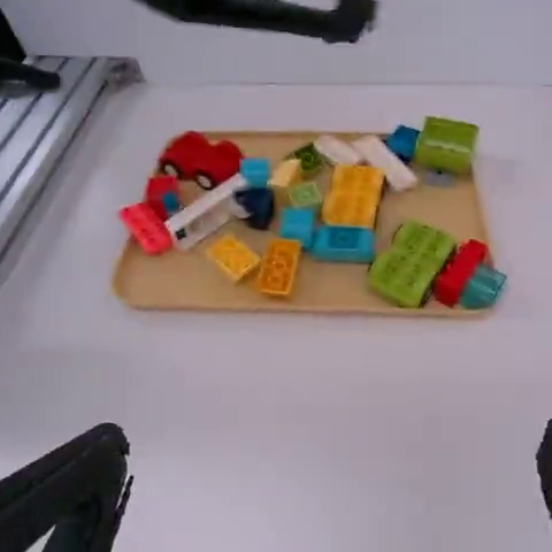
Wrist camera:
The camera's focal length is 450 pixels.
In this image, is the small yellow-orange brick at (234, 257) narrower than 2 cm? no
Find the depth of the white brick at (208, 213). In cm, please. Estimated at 47.2 cm.
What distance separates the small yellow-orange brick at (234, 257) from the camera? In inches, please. Maybe 17.5 in.
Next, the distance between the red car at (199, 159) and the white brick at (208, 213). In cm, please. That's roughly 9.0 cm.
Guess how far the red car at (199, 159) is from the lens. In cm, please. 52.3 cm, roughly.
